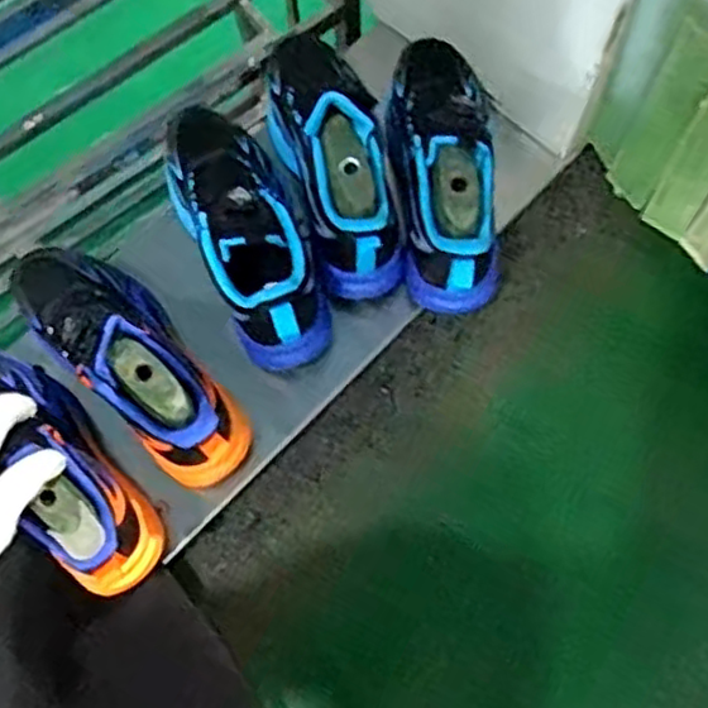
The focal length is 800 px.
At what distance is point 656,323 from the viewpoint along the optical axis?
73.1 centimetres

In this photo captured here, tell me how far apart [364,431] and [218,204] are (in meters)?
0.228

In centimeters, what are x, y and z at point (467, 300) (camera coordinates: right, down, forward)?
(9.8, -4.6, 69.8)

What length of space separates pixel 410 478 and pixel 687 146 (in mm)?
350

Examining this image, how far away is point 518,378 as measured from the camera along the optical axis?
0.717m

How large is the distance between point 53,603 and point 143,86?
0.869 metres

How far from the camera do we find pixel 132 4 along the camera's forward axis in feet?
3.425

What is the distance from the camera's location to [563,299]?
29.08 inches

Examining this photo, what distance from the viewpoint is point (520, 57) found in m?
0.718

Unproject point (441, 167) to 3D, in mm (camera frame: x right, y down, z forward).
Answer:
(68, -143, 631)

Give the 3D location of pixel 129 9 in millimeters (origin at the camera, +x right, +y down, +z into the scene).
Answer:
(-284, -435, 1050)

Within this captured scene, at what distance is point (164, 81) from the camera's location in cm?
129.6

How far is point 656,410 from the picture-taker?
69.8 cm

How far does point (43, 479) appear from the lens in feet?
1.749

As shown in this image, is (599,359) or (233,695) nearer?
(233,695)

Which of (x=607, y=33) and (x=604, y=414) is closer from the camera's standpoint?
(x=607, y=33)

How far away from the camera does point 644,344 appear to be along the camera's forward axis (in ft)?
2.375

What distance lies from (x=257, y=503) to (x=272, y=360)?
12.3cm

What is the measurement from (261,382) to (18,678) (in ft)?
1.020

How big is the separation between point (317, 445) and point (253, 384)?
82 millimetres

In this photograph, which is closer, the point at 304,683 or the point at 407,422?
the point at 304,683
